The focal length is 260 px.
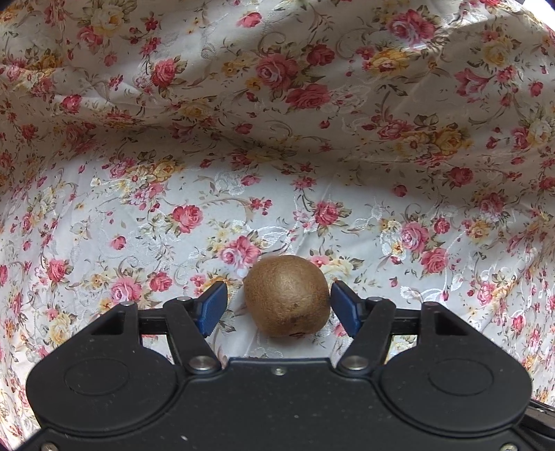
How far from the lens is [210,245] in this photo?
0.189 metres

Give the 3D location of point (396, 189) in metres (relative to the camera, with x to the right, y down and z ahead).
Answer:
(0.104, -0.033, 0.215)

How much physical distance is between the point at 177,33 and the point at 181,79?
0.040m

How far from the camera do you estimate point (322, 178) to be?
217 millimetres

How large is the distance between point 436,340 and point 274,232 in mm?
147

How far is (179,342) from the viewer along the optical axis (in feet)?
0.224

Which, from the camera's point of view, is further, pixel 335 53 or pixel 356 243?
pixel 356 243

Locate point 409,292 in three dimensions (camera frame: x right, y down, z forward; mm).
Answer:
(105, 54, 188)

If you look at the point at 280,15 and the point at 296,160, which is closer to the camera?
the point at 280,15

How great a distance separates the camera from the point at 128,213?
0.631ft

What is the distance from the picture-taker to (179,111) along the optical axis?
0.191 meters

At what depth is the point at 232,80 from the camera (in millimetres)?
156

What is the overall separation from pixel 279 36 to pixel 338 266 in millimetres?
165

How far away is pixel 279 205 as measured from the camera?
20.5 cm

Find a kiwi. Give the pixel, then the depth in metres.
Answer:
(287, 296), 0.142 metres

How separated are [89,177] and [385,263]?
28.2cm

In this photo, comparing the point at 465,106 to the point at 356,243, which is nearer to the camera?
the point at 465,106

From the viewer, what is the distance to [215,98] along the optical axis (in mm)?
177
